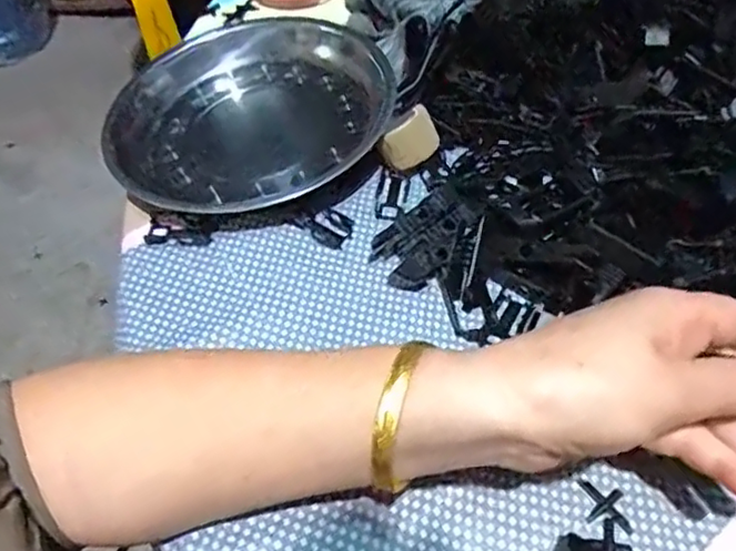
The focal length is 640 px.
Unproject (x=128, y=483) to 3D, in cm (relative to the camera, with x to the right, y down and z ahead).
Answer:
(-9.1, 7.9, 24.6)

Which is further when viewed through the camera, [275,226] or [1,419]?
[275,226]

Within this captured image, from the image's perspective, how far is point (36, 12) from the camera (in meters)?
2.237

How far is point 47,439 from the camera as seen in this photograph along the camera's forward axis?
0.256 metres

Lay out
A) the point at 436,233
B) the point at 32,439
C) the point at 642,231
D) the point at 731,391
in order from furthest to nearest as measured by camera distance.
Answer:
the point at 436,233, the point at 642,231, the point at 32,439, the point at 731,391

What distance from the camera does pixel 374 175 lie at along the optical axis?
41.3cm

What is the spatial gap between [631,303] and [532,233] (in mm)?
114

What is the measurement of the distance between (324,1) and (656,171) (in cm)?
36.4

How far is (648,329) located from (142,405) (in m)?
0.193

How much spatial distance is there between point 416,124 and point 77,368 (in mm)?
240

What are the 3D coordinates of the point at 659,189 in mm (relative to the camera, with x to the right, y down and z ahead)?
(144, -43, 315)

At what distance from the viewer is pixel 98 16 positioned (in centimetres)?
236.7

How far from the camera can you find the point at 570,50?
426 millimetres

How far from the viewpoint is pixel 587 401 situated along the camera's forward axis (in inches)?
8.06

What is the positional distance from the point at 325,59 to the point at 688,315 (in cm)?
30.8

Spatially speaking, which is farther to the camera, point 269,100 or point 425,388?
point 269,100

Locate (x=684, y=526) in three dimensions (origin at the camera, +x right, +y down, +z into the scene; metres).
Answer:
(0.136, 0.108, 0.274)

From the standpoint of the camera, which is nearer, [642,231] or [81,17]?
[642,231]

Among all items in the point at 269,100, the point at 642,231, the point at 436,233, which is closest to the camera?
the point at 642,231

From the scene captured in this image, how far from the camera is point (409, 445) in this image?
8.78 inches

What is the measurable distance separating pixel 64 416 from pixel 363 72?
283 millimetres

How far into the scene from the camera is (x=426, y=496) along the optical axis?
28.4 cm

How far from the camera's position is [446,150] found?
41.2cm
